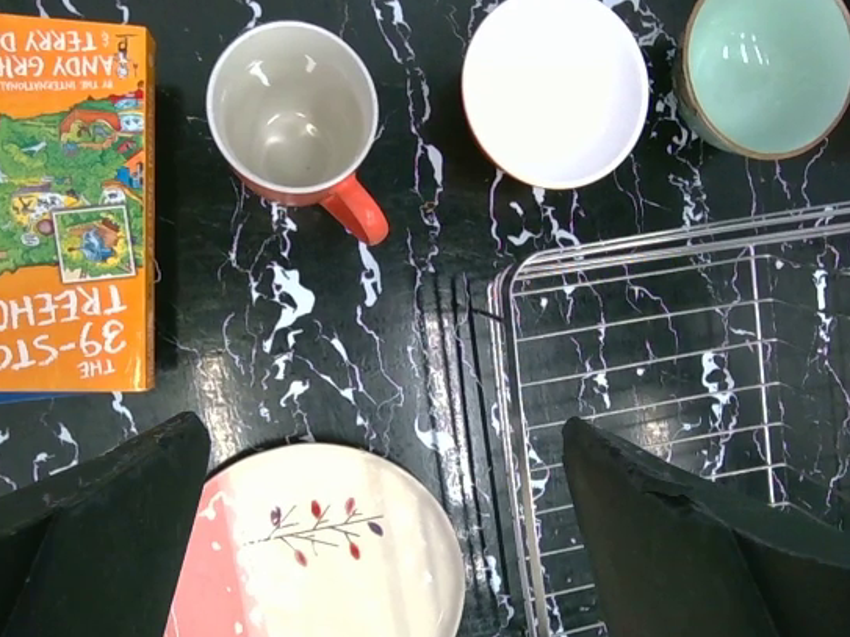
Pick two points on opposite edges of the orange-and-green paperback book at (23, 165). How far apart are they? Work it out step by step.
Physical size ≈ 19.6 cm
Endpoints: (23, 17), (23, 392)
Size in pixels = 392 − 17 = 375 px
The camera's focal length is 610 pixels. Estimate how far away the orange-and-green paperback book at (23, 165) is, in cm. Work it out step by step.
Depth = focal length × physical size ÷ size in pixels = 610 × 19.6 ÷ 375 = 31.9 cm
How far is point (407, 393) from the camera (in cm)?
41.8
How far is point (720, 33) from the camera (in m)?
0.398
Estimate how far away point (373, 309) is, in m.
0.411
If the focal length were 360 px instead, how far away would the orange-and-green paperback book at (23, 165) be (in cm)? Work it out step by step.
Depth = focal length × physical size ÷ size in pixels = 360 × 19.6 ÷ 375 = 18.8 cm
